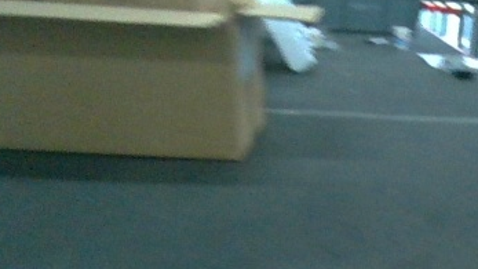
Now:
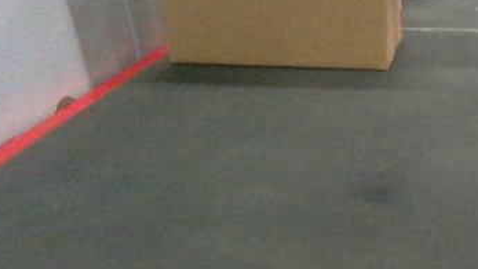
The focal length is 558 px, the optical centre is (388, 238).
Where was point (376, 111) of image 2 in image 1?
[215, 213]
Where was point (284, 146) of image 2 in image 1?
[88, 264]
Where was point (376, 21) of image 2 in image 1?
[224, 109]
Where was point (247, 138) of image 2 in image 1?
[43, 253]
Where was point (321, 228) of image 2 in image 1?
out of view
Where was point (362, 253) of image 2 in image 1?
out of view
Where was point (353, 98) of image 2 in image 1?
[191, 197]
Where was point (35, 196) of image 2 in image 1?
out of view
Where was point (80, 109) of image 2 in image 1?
out of view
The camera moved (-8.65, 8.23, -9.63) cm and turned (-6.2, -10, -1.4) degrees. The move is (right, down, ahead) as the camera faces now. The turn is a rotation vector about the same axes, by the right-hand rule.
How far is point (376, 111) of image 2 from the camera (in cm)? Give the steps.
In image 1: (215, 213)
Lens distortion: small
Corrected for the turn = (215, 213) rotated by (6.2, 10, 1.4) degrees = (317, 151)
Parallax in x = 317 - 376 = -59 px
Pixels from centre = 317 - 388 = -71 px
Depth = (focal length * move right - pixels from centre * move ahead) / parallax = (558 * (-8.65) - (-71) * (-9.63)) / (-59) = (-4826.7 - 683.73) / (-59) = -5510.43 / (-59) = 93.4 cm
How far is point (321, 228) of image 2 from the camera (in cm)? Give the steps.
In image 1: out of view, so can't triangulate
Depth: about 61.7 cm
